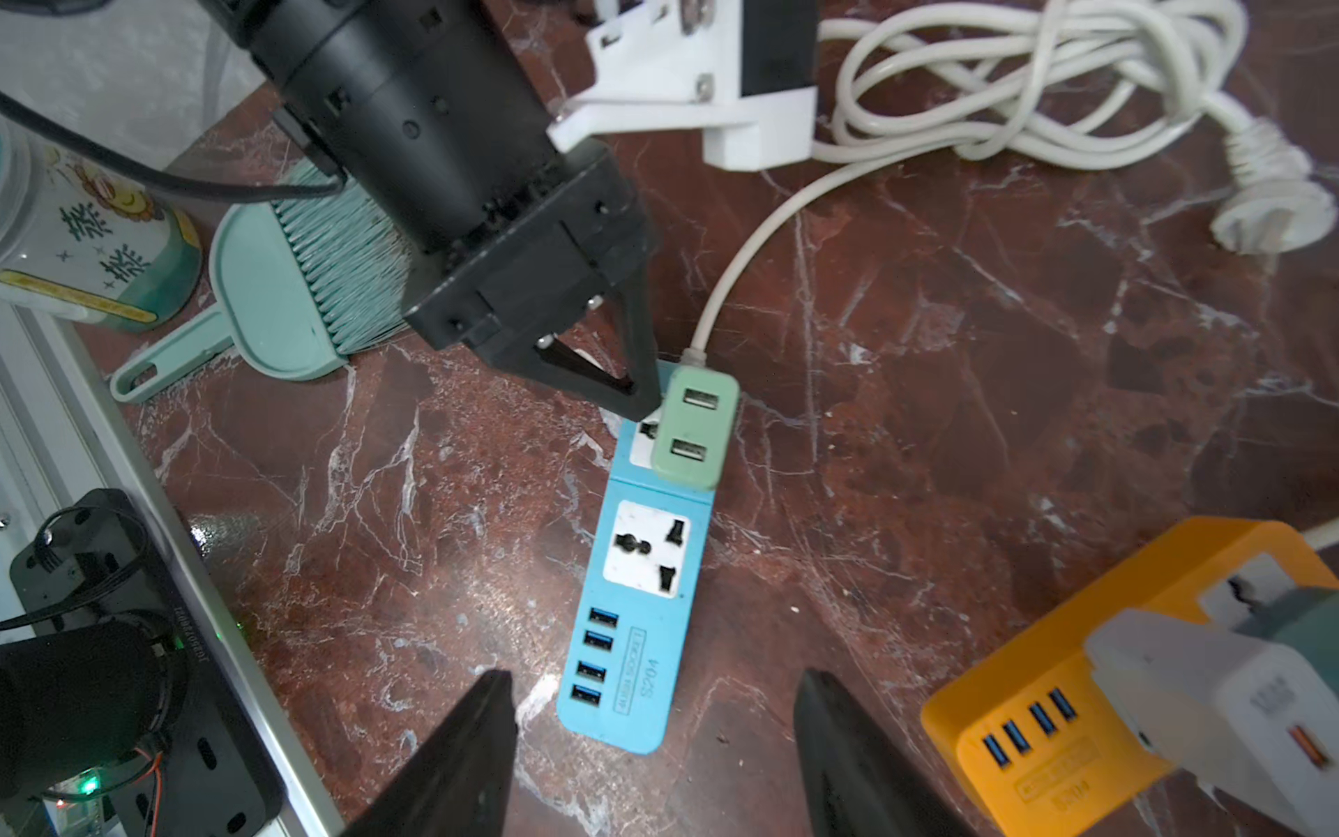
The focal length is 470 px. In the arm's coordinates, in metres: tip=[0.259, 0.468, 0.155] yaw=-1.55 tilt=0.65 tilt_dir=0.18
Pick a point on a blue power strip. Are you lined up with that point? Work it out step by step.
Blue power strip: pixel (645, 580)
Spot straight below the gripper: (687, 593)
Error right in the image ≈ -0.019 m
Error up in the image ≈ 0.005 m
Image right, in the arm's axes = (cos(yaw), sin(yaw)) = (cos(-1.55), sin(-1.55)) = (0.021, -1.000)
Image up, in the arm's axes = (-sin(yaw), cos(yaw)) = (1.000, 0.021)
Move = error right × image right + error up × image up = -0.019 × (0.021, -1.000) + 0.005 × (1.000, 0.021) = (0.005, 0.019) m
Target = tip + move = (0.259, 0.468) + (0.005, 0.019) = (0.264, 0.487) m
Distance to move = √(0.005² + 0.019²) = 0.01965 m
Lined up (within 0.02 m)? 0.01965 < 0.02, so yes
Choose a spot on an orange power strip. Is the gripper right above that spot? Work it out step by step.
Orange power strip: pixel (1052, 689)
Spot straight below the gripper: (687, 593)
Error right in the image ≈ 0.144 m
Error up in the image ≈ -0.030 m
Image right, in the arm's axes = (cos(yaw), sin(yaw)) = (cos(-1.55), sin(-1.55)) = (0.021, -1.000)
Image up, in the arm's axes = (-sin(yaw), cos(yaw)) = (1.000, 0.021)
Move = error right × image right + error up × image up = 0.144 × (0.021, -1.000) + (-0.030) × (1.000, 0.021) = (-0.027, -0.145) m
Target = tip + move = (0.259, 0.468) + (-0.027, -0.145) = (0.232, 0.323) m
Distance to move = √((-0.027)² + (-0.145)²) = 0.147 m
Lined up (within 0.02 m)? 0.147 ≥ 0.02, so no
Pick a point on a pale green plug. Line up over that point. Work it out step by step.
Pale green plug: pixel (693, 427)
Spot straight below the gripper: (687, 593)
Error right in the image ≈ 0.004 m
Error up in the image ≈ 0.061 m
Image right, in the arm's axes = (cos(yaw), sin(yaw)) = (cos(-1.55), sin(-1.55)) = (0.021, -1.000)
Image up, in the arm's axes = (-sin(yaw), cos(yaw)) = (1.000, 0.021)
Move = error right × image right + error up × image up = 0.004 × (0.021, -1.000) + 0.061 × (1.000, 0.021) = (0.061, -0.003) m
Target = tip + move = (0.259, 0.468) + (0.061, -0.003) = (0.320, 0.465) m
Distance to move = √(0.061² + (-0.003)²) = 0.061 m
Lined up already (within 0.02 m)? 0.061 ≥ 0.02, so no
